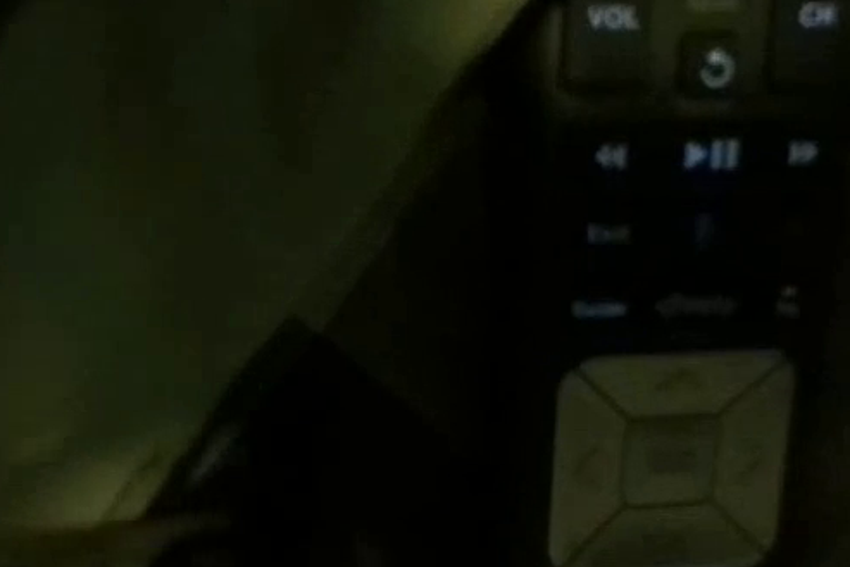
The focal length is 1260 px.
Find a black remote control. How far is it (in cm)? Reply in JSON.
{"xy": [693, 45], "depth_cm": 14.6}
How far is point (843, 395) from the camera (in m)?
0.178
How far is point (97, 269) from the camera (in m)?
0.121
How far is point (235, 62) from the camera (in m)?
0.118
